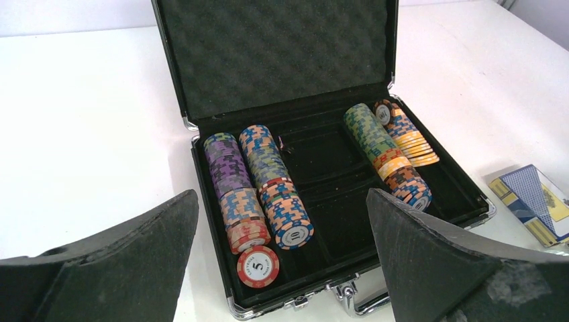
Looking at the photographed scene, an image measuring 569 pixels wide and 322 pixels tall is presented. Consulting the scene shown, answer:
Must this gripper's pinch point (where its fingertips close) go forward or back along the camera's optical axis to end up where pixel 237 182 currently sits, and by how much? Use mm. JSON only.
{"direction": "forward", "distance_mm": 150}

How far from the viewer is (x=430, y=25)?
0.630m

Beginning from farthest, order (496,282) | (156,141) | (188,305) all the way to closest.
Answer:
(156,141)
(188,305)
(496,282)

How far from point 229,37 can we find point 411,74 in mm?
346

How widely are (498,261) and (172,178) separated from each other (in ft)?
1.125

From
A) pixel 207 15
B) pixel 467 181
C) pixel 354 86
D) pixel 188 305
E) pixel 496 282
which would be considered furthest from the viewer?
pixel 354 86

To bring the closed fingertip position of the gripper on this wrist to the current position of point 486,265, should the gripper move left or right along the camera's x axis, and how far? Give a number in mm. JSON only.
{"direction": "right", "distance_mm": 45}

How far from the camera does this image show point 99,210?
0.317 meters

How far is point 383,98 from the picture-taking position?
1.349 ft

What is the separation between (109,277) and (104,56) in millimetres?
520

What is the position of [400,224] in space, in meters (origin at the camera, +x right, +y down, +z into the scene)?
(0.043, 0.023, 0.107)

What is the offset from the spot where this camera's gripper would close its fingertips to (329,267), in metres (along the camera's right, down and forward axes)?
(0.041, 0.079, 0.113)

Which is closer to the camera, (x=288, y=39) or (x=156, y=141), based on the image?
(x=288, y=39)

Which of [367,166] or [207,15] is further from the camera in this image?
[367,166]

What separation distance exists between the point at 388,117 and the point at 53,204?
409mm

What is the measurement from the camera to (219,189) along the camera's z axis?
301 mm

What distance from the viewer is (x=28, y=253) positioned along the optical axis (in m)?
0.285

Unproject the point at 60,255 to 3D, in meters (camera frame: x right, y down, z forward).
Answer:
(-0.055, 0.023, 0.069)

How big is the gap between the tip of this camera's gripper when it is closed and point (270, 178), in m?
0.157

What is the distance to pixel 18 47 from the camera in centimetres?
46.9

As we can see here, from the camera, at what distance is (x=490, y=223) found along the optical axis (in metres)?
0.347

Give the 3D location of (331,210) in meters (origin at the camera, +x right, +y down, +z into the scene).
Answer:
(0.053, 0.055, 0.331)

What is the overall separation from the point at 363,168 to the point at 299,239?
4.85 inches

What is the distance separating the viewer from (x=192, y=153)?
1.081 feet

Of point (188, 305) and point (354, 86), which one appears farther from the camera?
point (354, 86)

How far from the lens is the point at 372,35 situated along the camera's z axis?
0.394 metres

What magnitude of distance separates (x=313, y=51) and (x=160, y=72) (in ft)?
0.834
